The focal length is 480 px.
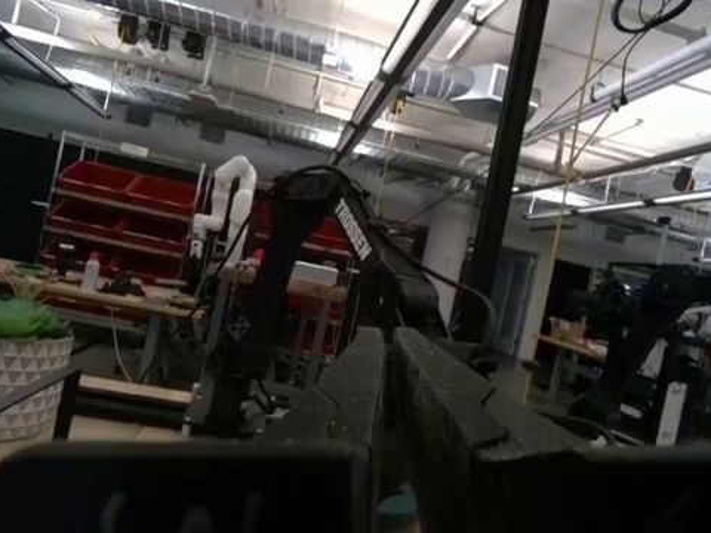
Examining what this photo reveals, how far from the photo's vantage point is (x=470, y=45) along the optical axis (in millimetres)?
3253

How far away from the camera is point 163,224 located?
3526mm

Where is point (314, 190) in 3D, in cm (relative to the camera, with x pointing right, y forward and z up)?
(-5.3, 62.0, 9.8)

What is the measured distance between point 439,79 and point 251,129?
1866mm

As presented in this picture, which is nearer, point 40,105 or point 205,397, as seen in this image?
point 205,397

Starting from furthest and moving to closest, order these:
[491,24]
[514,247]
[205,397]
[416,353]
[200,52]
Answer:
[514,247] > [200,52] > [491,24] > [205,397] > [416,353]

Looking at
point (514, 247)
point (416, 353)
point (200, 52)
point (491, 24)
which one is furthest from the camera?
point (514, 247)

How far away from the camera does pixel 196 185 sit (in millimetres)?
3602

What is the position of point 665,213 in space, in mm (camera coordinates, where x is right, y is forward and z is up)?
(2902, 4476, 491)

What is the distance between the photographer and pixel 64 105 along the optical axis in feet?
13.00

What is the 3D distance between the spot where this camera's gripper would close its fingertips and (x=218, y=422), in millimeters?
675

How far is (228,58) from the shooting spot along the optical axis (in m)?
3.88

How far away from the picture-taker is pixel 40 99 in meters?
3.93

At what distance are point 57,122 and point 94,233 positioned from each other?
1.23 metres

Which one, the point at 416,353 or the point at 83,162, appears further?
the point at 83,162

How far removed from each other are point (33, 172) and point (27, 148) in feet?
0.60

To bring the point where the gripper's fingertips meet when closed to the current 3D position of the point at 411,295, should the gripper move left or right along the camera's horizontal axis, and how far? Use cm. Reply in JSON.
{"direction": "right", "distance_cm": 4.7}

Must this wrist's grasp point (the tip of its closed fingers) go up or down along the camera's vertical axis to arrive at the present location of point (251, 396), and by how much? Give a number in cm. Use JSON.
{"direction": "down", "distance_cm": 19.1}

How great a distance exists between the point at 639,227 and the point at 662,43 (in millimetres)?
2175

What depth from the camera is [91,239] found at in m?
3.40

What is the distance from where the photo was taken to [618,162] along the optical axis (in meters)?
4.00

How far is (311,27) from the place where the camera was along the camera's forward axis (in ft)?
10.68

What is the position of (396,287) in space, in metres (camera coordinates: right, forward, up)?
(0.041, 0.485, -0.022)

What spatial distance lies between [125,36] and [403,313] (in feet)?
13.23

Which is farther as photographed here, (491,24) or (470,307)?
(491,24)

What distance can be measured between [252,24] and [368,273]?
321.1 cm

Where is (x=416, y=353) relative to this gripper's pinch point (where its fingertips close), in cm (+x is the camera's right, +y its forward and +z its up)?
(0.2, -1.9, 0.4)
